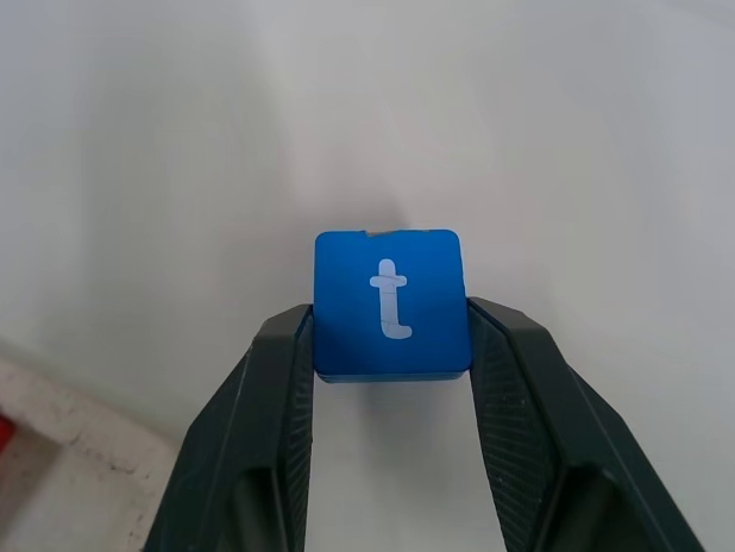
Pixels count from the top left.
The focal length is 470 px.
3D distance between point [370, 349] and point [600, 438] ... 4.4 centimetres
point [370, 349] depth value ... 9.2 centimetres
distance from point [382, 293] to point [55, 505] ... 8.4 centimetres
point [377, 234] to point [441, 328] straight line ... 2.5 centimetres
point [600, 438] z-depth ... 6.0 centimetres
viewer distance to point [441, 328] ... 9.4 centimetres
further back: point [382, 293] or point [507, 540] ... point [382, 293]
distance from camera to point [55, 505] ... 9.9 centimetres
